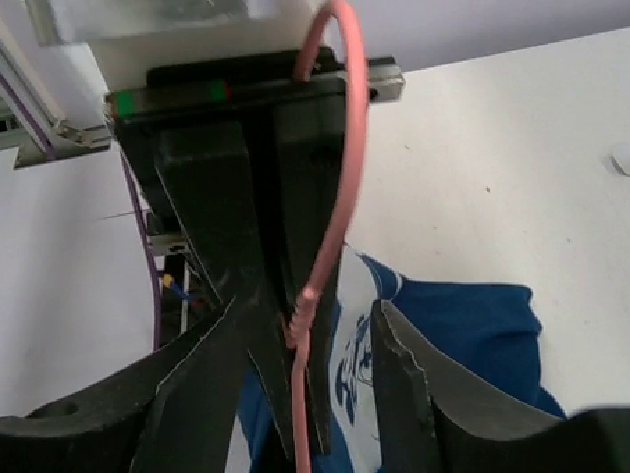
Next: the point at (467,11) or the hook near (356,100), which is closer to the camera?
hook near (356,100)
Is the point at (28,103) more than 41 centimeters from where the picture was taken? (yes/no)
yes
